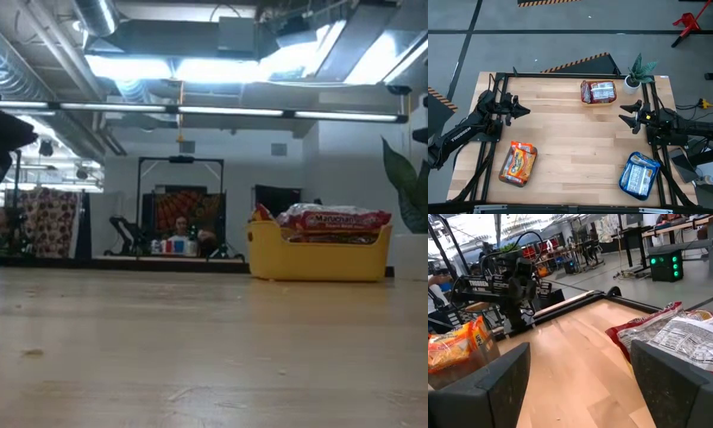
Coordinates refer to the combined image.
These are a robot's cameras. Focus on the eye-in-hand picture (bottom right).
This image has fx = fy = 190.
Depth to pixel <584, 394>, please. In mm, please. 344 millimetres.
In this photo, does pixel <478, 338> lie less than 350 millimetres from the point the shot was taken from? No.
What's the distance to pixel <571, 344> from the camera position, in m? 0.526 metres.
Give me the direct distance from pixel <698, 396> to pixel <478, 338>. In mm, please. 501 millimetres.
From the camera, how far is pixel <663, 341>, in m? 0.248 metres.
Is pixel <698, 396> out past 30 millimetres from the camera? Yes.
